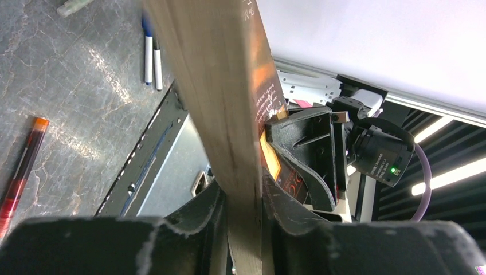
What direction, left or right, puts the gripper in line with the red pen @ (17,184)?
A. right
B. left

B

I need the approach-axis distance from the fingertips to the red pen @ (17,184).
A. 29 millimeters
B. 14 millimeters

A

